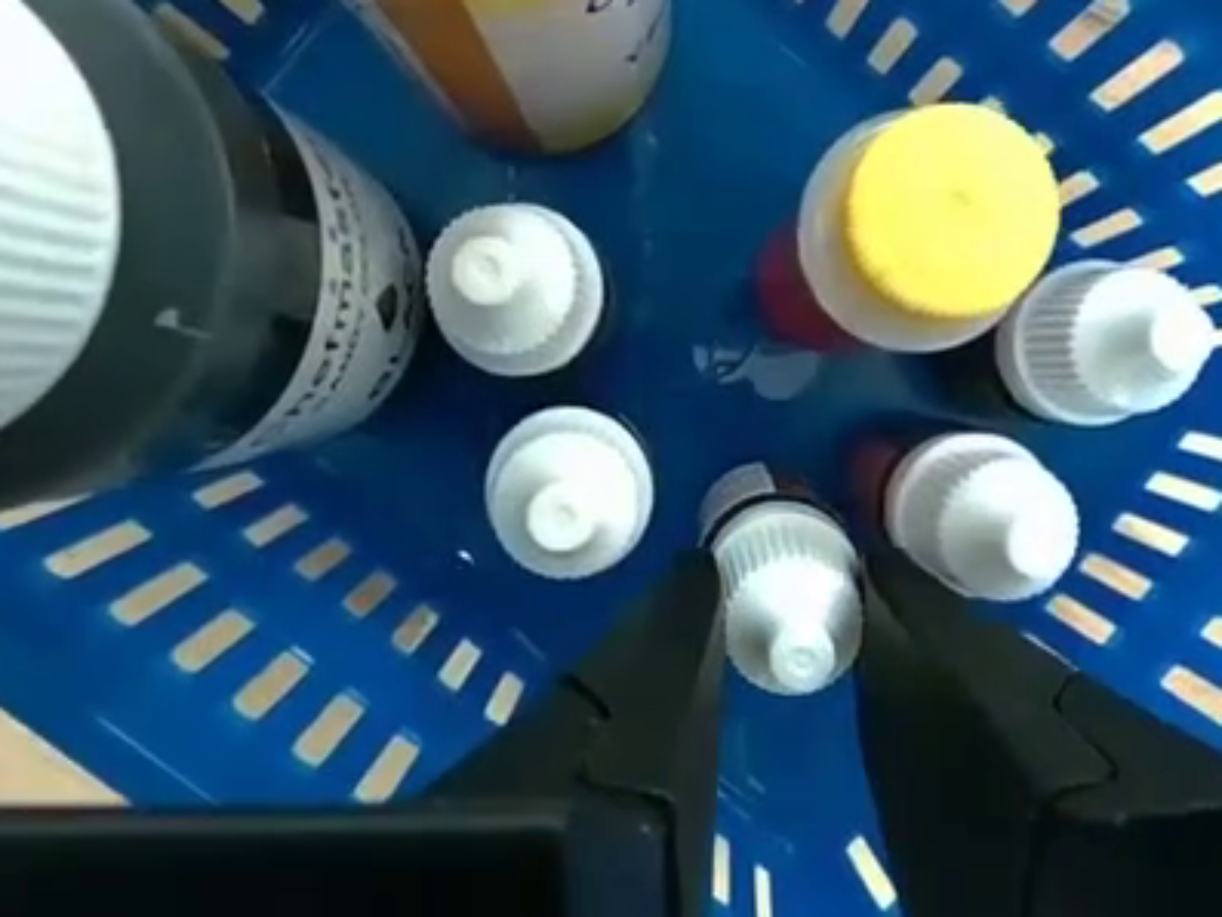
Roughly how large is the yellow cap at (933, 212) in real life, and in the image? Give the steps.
Real size ≈ 1.6 cm
Edges: (844, 212), (1060, 212)
Size in the image = 1060 − 844 = 216 px
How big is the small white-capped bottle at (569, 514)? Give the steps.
Real size ≈ 1.7 cm
Edges: (569, 407), (569, 580)
Size in the image = 580 − 407 = 173 px
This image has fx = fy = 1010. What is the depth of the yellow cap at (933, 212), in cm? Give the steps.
Depth = focal length × real size / size in the image = 1010 × 1.6 / 216 = 7.5 cm
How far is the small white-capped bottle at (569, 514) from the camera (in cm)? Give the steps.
Depth = focal length × real size / size in the image = 1010 × 1.7 / 173 = 9.9 cm
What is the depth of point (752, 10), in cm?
13.2
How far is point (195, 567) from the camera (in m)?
0.10
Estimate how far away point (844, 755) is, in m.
0.14
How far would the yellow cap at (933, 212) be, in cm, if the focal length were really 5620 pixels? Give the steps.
Depth = focal length × real size / size in the image = 5620 × 1.6 / 216 = 41.6 cm
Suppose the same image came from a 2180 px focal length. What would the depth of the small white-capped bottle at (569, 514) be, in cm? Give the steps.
Depth = focal length × real size / size in the image = 2180 × 1.7 / 173 = 21.4 cm
